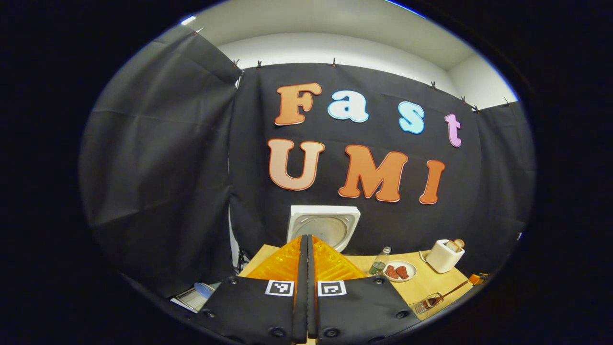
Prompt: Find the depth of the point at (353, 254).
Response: Its depth is about 80.8 cm.

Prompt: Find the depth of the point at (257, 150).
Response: Its depth is about 92.6 cm.

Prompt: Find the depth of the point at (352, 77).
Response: Its depth is about 77.5 cm.

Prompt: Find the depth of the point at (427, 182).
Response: Its depth is about 72.0 cm.

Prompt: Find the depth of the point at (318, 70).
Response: Its depth is about 80.8 cm.

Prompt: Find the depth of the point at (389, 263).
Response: Its depth is about 59.8 cm.

